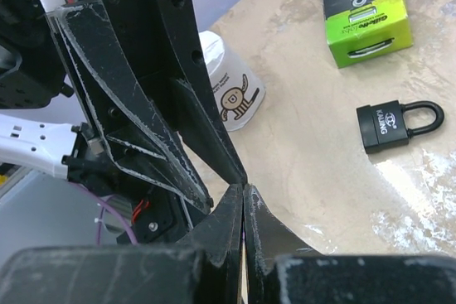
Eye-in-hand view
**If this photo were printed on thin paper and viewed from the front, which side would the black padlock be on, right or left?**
Right

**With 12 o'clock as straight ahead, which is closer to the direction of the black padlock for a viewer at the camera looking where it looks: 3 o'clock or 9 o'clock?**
3 o'clock

